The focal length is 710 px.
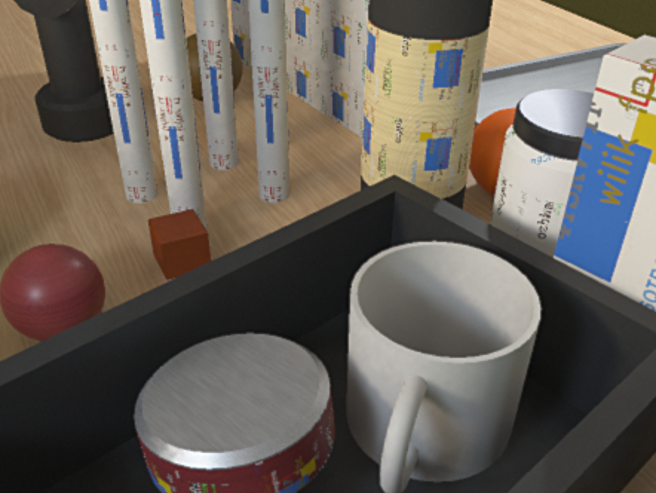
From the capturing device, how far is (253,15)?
1.552 feet

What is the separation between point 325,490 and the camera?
13.28 inches

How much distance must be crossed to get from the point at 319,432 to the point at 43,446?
0.422ft

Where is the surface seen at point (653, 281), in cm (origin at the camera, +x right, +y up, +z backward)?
(15.7, -1.7, -33.7)

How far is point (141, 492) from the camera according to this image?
1.104 ft

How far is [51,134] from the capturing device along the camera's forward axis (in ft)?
2.053

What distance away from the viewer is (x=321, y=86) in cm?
66.9

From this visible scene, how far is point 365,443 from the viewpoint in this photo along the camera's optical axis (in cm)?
35.1

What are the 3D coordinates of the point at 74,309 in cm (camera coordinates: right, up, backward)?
(-13.9, -3.5, -39.7)

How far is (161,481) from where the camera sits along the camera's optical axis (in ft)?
0.971

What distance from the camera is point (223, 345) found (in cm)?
33.7

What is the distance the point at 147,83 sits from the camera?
73.3cm

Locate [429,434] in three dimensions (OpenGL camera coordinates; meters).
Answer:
(0.047, -0.086, -0.322)
